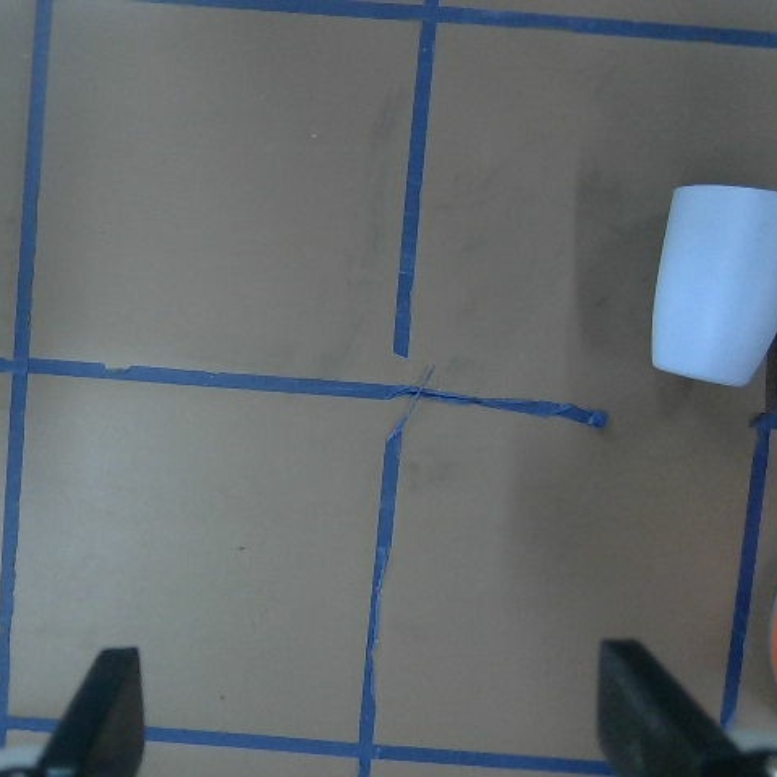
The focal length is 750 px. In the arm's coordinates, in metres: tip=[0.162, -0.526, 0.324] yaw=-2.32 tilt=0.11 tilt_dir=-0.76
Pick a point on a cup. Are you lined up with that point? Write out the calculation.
Cup: at (735, 250)
Going straight down, the gripper lands at: (332, 483)
Offset right in the image ≈ 0.223 m
Offset up in the image ≈ 0.132 m
Image right, in the arm's axes = (cos(yaw), sin(yaw)) = (cos(-2.32), sin(-2.32)) = (-0.681, -0.732)
Image up, in the arm's axes = (-sin(yaw), cos(yaw)) = (0.732, -0.681)
Move = offset right × image right + offset up × image up = 0.223 × (-0.681, -0.732) + 0.132 × (0.732, -0.681) = (-0.055, -0.253) m
Goal = tip + move = (0.162, -0.526) + (-0.055, -0.253) = (0.107, -0.779) m
Length of the move = √((-0.055)² + (-0.253)²) = 0.259 m
Lined up (within 0.02 m)? 0.259 ≥ 0.02, so no
